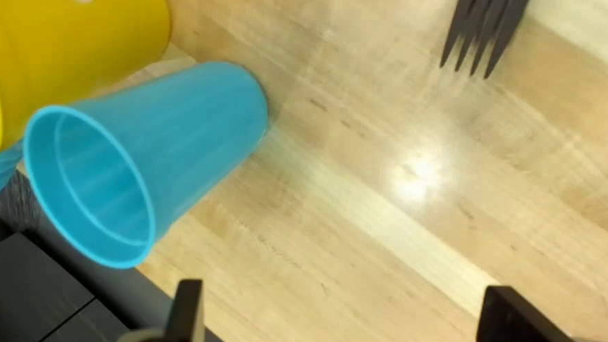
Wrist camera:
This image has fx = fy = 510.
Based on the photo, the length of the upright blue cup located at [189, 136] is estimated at 0.119 meters.
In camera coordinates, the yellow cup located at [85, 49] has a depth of 0.239 meters.
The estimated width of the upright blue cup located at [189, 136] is 0.064 meters.
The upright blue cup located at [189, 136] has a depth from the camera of 0.222 meters.
